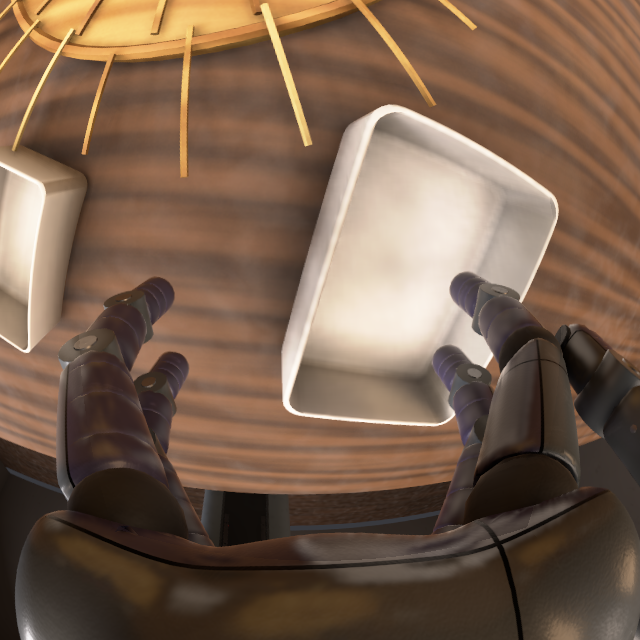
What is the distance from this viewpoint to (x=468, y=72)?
0.469ft

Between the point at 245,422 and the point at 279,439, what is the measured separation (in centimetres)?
4.0

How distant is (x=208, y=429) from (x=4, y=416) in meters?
0.32

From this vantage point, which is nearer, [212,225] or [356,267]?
[212,225]

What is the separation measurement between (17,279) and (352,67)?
0.30 metres

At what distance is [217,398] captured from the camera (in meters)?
0.25

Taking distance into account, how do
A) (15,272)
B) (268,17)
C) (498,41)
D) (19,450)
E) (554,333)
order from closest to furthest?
(268,17)
(498,41)
(15,272)
(554,333)
(19,450)

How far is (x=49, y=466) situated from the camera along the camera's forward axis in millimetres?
1410

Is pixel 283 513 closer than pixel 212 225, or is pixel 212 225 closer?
pixel 212 225

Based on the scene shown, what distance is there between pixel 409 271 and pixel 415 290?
1.6 cm

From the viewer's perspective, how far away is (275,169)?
169mm

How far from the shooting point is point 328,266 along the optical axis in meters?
0.14

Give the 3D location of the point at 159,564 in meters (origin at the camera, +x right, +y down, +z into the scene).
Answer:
(-0.019, 0.029, 0.025)

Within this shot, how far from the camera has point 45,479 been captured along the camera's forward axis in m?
1.50

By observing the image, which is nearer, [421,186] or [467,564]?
[467,564]

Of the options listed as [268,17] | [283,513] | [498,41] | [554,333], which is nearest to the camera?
[268,17]

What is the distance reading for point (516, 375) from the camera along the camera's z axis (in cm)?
6.5

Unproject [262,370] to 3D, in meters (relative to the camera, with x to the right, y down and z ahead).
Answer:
(-0.046, 0.040, 0.240)

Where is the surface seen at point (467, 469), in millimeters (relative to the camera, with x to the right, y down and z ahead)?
(51, 52, 89)

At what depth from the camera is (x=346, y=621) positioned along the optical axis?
1.7 cm

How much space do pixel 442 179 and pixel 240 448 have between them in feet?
0.97

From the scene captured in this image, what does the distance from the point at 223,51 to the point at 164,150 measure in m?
0.07

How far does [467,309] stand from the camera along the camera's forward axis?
13.1 centimetres
